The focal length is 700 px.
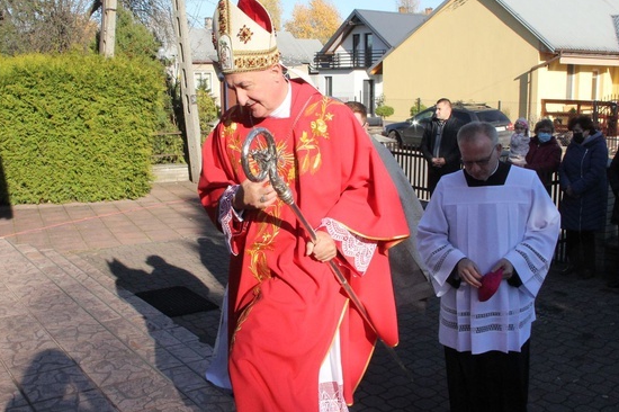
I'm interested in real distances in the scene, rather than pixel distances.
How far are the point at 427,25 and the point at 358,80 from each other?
16011 millimetres

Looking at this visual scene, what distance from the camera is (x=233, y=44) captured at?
10.6 feet

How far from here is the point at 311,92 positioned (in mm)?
3477

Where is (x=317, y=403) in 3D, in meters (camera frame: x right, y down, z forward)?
(0.04, 0.88, 3.11)

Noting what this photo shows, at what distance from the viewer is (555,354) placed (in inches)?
217

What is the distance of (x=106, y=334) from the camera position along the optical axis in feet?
17.9

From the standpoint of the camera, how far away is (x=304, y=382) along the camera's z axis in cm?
308

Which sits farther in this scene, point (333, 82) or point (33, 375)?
point (333, 82)

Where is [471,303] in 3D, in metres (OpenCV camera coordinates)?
(0.84, 0.51, 3.67)

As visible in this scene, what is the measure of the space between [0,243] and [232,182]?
6340 mm

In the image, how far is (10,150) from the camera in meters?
12.6

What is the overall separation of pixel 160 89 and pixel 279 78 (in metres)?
10.9

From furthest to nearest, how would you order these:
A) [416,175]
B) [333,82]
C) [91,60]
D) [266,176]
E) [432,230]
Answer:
[333,82] > [91,60] > [416,175] > [432,230] > [266,176]

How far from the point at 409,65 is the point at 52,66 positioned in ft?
79.5

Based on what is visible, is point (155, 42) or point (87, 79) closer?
point (87, 79)

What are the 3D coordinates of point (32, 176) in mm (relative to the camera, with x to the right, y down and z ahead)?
(-5092, -547, 12853)

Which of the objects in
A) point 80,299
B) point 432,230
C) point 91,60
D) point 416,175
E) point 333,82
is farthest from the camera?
point 333,82

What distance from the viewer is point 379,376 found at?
5158 millimetres

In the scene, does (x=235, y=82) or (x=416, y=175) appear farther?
(x=416, y=175)

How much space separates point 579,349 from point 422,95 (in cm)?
2975

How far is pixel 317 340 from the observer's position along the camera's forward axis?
3136 mm

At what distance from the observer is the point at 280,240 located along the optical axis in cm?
325

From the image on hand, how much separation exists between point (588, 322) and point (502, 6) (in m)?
25.6
